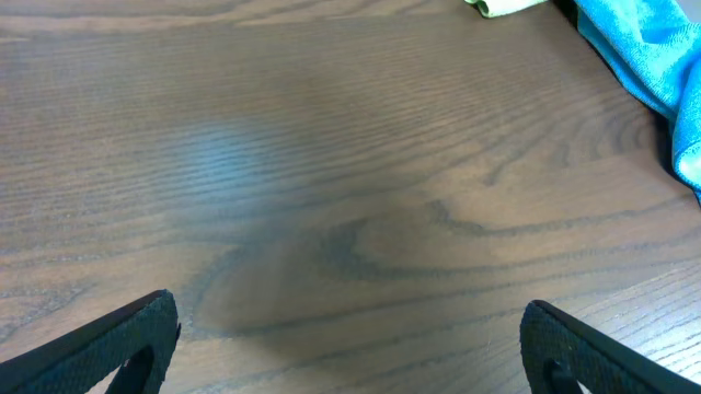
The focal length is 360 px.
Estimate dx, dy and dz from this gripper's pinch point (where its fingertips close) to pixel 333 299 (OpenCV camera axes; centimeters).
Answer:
(-0.8, 2.5, 11.1)

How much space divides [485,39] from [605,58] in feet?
0.406

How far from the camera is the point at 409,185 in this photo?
247mm

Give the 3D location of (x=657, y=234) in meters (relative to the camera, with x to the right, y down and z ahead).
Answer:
(0.240, 0.030, 0.272)

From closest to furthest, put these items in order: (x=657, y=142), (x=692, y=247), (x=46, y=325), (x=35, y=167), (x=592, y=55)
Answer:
(x=46, y=325), (x=35, y=167), (x=692, y=247), (x=657, y=142), (x=592, y=55)

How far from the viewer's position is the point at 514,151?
0.278 metres

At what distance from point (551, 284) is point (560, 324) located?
183 millimetres

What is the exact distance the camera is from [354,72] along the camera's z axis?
0.280 m

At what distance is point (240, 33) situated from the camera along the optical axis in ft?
0.902

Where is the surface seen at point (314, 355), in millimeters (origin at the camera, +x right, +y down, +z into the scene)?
(-18, 86, 191)

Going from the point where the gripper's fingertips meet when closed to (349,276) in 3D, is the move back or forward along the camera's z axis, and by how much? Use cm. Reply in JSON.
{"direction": "forward", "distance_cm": 11.8}

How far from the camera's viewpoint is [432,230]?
23.6 cm

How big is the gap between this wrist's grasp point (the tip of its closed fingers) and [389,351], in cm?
12.0

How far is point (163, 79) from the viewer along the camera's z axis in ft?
0.804

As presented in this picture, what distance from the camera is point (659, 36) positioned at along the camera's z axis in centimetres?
32.2

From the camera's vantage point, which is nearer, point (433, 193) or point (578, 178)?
point (433, 193)

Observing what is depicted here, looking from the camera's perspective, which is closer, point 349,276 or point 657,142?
point 349,276

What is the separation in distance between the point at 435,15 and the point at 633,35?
180mm

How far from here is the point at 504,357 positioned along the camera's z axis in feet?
0.690

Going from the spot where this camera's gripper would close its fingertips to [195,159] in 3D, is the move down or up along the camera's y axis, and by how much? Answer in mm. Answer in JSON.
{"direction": "up", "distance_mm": 58}

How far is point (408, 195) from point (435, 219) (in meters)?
0.024

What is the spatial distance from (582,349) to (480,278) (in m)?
0.163

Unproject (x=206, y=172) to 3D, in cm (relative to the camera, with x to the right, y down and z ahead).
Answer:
(-8.8, -1.5, 22.2)

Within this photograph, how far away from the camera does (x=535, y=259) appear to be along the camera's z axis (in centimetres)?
24.2

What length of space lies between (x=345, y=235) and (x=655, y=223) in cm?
24.8

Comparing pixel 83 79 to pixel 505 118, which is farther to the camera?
pixel 505 118

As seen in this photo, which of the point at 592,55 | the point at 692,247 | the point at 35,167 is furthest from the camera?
the point at 592,55
